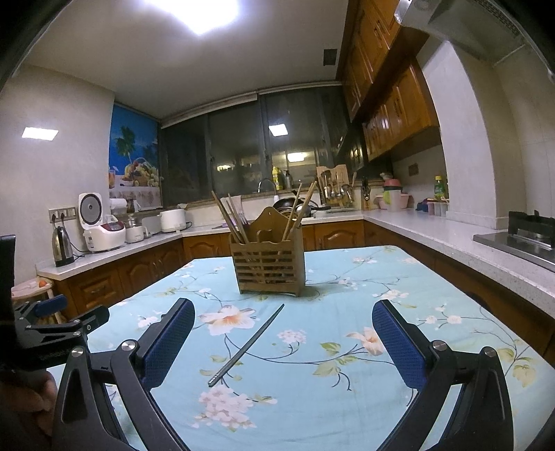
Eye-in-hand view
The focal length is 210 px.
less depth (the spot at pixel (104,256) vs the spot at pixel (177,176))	the spot at pixel (104,256)
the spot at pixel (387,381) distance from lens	17 cm
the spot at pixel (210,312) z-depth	38 cm
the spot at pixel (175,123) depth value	216 cm
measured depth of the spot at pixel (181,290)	51 cm
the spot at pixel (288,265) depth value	42 cm
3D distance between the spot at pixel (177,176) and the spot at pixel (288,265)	237 cm
